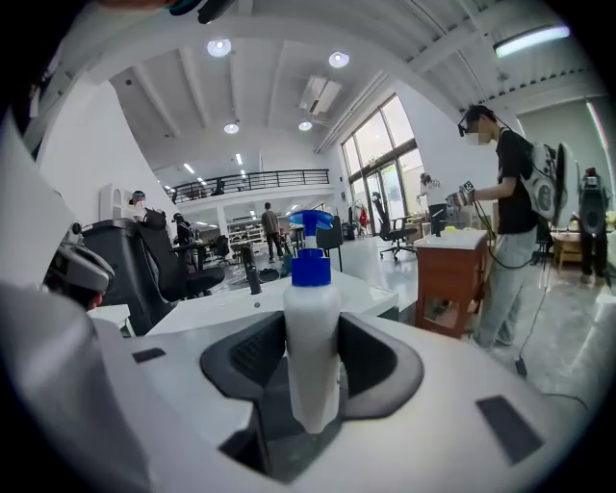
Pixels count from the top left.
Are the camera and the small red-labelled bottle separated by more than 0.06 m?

I can't tell, because I don't see any small red-labelled bottle.

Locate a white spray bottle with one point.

(310, 319)

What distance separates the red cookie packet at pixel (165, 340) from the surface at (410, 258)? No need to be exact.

I don't see a red cookie packet.

